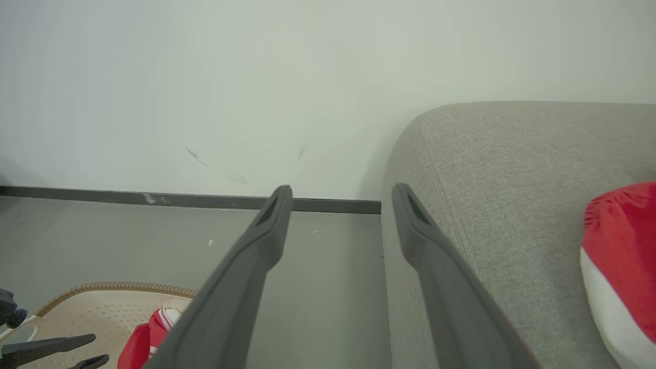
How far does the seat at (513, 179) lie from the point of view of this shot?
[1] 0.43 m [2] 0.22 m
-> [2]
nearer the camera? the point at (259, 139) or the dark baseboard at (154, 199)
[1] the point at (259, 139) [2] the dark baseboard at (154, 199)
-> [1]
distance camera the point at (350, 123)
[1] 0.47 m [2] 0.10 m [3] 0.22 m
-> [1]
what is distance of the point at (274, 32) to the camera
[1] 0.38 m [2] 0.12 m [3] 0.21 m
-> [1]
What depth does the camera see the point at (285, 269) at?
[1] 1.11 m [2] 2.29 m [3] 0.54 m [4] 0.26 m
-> [3]
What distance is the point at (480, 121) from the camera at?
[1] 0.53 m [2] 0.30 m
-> [2]
